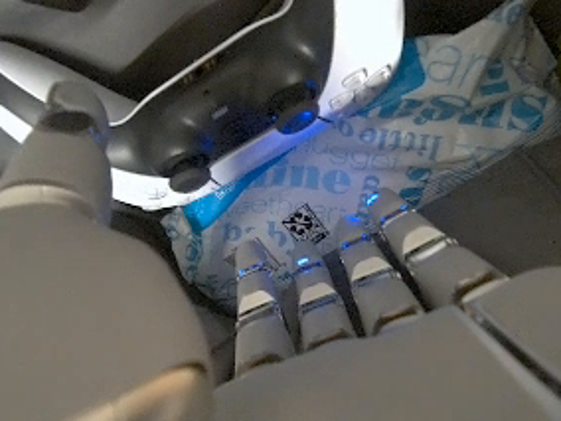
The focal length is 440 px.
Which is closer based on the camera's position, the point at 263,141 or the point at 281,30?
the point at 281,30

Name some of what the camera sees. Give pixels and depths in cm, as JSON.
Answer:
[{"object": "white game controller", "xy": [279, 48], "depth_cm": 15.8}, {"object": "white-and-blue printed packet", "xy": [439, 119], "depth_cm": 21.2}]

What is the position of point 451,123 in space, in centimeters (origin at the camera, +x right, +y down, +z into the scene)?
(8.1, -3.7, 21.3)

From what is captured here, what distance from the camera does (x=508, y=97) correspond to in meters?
0.206

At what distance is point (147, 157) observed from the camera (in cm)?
17.6

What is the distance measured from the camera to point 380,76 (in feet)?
0.579

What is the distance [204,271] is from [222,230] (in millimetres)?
36

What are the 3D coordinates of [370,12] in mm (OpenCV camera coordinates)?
(30, -61, 154)

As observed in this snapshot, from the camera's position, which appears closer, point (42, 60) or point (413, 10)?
point (42, 60)

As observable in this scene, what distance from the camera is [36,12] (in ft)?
0.520

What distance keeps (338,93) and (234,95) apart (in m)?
0.041

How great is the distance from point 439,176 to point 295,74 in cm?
11.0

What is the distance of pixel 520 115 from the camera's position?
211mm

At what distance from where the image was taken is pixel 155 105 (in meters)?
0.172

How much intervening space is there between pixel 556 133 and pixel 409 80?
76 millimetres

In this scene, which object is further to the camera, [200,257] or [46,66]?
[200,257]

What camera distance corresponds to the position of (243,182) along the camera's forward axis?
248 mm

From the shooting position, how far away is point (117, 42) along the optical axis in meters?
0.184
